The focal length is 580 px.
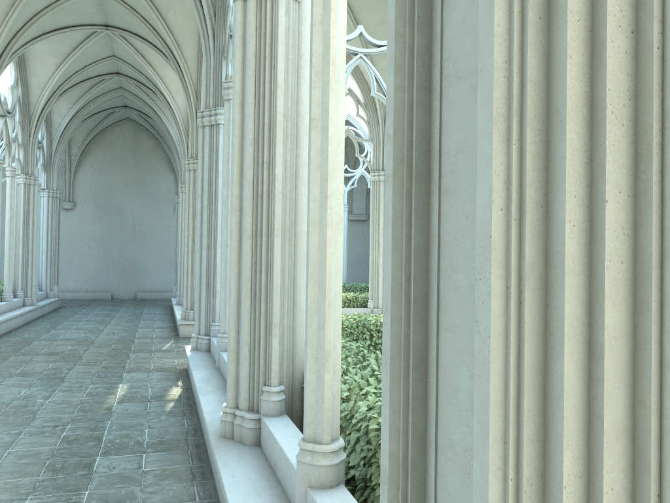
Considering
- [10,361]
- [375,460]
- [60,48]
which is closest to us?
[375,460]

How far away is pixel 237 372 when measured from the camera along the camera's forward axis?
180 inches

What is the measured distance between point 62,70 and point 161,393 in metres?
12.0

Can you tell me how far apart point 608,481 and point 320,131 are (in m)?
2.48

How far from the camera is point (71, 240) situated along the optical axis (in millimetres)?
24355

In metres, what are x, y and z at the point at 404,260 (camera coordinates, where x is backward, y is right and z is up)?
(-1.28, 0.15, -0.02)

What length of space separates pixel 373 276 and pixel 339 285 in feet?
38.3

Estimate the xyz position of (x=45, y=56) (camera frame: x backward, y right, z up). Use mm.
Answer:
(-15721, -7844, 5274)

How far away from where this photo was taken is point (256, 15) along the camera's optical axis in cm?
455

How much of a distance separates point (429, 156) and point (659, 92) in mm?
526

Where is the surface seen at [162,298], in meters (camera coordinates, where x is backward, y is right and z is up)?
(-25.22, -7.49, -2.03)

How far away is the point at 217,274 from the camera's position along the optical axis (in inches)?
346

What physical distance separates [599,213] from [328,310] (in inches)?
88.4

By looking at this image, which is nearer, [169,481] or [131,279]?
[169,481]

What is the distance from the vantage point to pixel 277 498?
3395 mm

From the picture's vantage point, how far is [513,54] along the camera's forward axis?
2.93ft

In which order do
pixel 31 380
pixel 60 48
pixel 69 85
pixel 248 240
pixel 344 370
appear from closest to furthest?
pixel 248 240, pixel 344 370, pixel 31 380, pixel 60 48, pixel 69 85

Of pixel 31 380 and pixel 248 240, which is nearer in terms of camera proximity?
pixel 248 240

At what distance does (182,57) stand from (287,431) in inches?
433

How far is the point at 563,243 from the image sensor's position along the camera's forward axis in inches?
33.5

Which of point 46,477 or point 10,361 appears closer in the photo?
point 46,477

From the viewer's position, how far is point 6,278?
588 inches

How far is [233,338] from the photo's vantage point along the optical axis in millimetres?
4568
